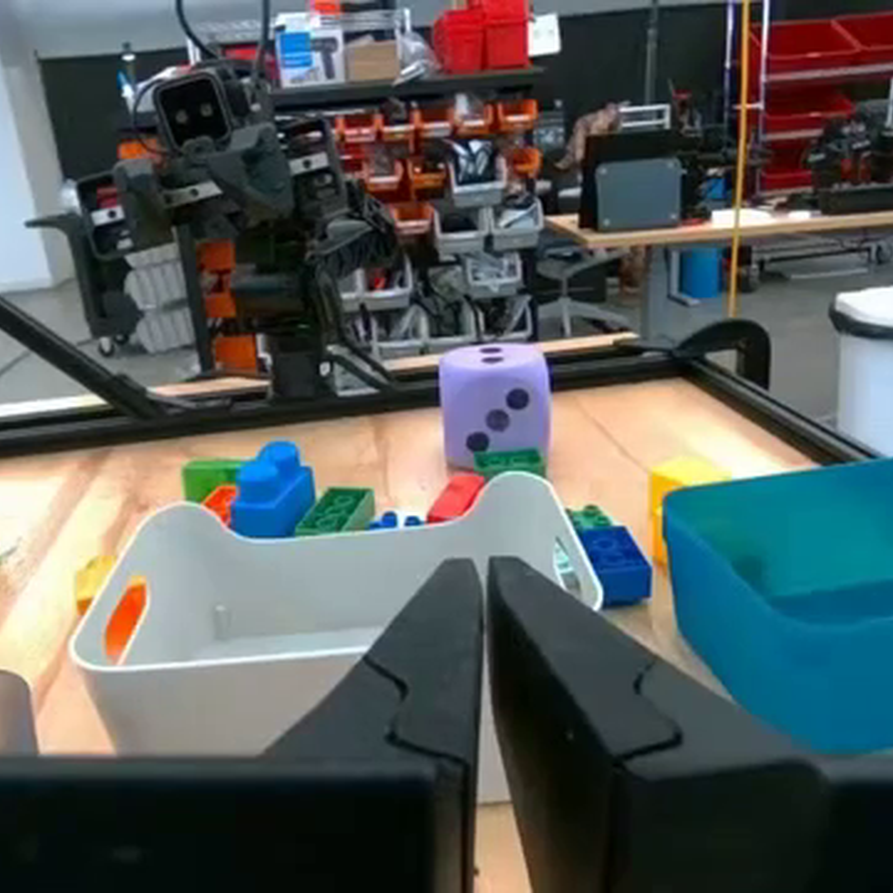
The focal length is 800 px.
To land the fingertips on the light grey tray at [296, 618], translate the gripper 0.06 m left, 0.17 m down and 0.26 m forward.
